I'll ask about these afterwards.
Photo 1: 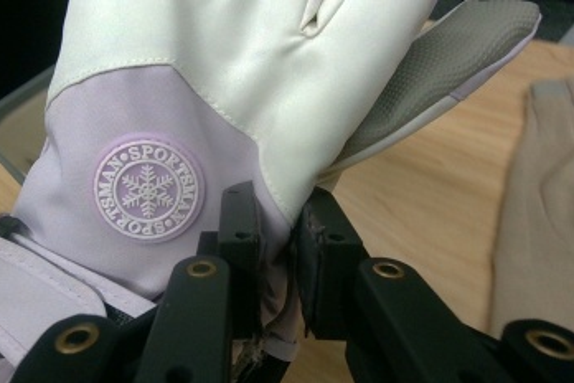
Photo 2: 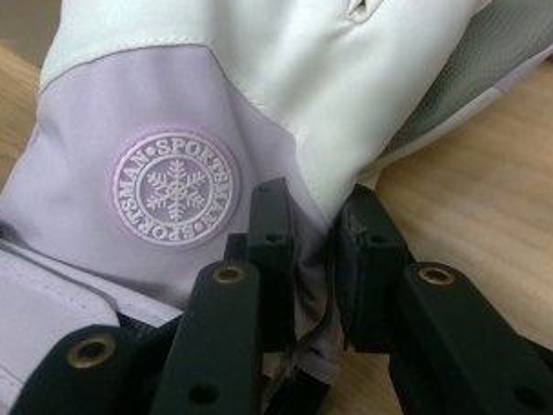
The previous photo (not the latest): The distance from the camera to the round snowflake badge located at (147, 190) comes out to nine centimetres.
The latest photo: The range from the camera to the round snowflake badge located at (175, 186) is nine centimetres.
